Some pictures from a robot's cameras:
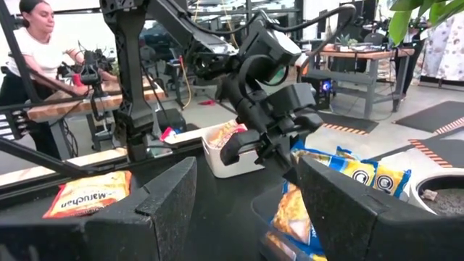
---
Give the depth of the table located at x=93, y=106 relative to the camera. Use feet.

4.6

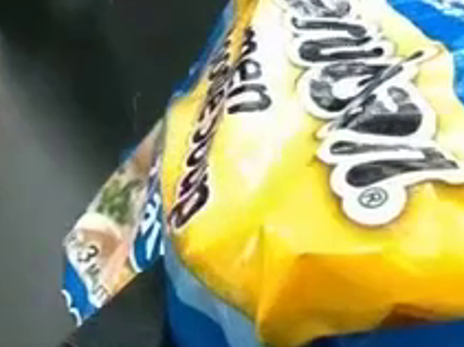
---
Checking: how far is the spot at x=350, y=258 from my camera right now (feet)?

0.2

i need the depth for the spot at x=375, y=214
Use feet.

0.2

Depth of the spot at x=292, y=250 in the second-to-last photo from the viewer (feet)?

0.9

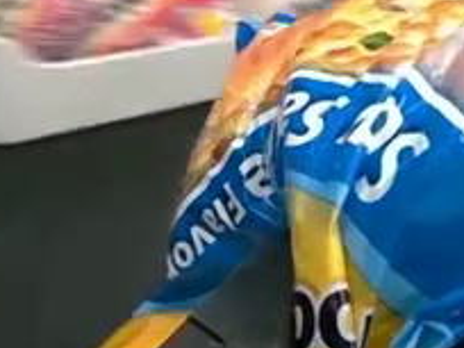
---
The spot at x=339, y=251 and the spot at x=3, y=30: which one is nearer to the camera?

spot at x=339, y=251

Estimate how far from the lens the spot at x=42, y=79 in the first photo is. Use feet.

5.0

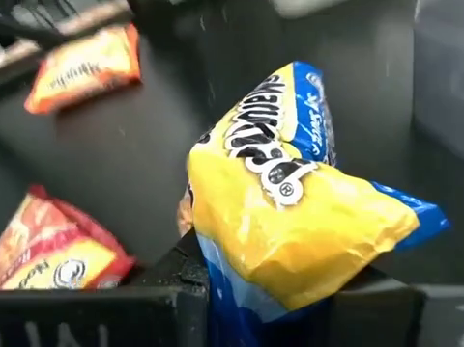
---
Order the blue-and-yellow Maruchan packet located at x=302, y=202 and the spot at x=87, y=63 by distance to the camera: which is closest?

blue-and-yellow Maruchan packet located at x=302, y=202

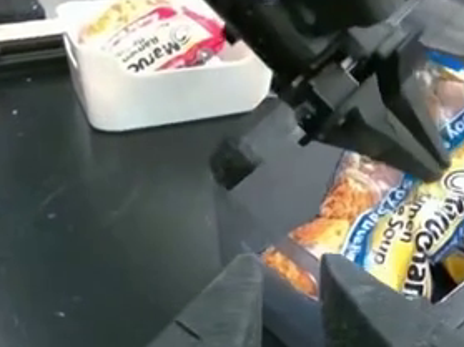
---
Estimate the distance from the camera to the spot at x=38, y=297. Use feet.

1.1

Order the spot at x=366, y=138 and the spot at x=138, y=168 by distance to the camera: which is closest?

spot at x=366, y=138

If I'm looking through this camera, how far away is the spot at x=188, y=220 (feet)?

1.3

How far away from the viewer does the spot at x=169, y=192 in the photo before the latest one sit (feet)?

0.9

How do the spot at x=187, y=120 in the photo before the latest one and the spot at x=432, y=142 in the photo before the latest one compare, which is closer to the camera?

spot at x=432, y=142 in the photo before the latest one

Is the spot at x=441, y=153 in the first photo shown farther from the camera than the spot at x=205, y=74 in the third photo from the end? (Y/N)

Y

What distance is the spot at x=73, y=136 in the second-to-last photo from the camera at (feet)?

1.2

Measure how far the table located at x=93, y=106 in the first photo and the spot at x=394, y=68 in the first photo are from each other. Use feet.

12.1

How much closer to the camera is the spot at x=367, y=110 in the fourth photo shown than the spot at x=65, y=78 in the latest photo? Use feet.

1.1

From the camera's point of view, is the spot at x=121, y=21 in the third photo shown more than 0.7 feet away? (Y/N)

Y

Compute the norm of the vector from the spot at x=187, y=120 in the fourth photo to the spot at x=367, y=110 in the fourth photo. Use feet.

0.5

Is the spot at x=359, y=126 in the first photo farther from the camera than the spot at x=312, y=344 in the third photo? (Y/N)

Y

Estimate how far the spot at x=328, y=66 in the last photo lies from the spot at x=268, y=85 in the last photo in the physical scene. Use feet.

0.9

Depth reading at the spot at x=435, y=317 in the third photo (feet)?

0.2

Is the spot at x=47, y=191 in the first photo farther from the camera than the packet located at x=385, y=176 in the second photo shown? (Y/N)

Y

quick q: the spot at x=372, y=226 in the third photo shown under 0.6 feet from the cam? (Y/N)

Y

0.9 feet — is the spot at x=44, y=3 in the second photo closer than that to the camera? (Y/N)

N

